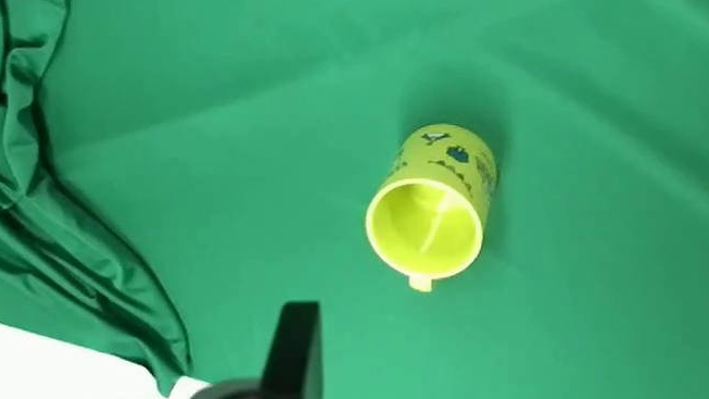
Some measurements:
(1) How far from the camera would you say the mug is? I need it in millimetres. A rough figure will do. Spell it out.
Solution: five hundred eighty-five millimetres
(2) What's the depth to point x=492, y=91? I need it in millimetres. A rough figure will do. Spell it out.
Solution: six hundred eleven millimetres
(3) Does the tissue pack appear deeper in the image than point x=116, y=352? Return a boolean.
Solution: can't see any tissue pack
